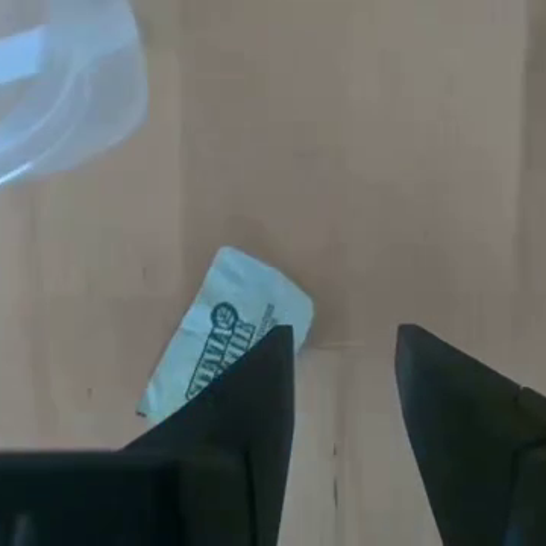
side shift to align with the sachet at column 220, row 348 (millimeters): left 33
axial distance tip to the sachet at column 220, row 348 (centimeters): 3.5
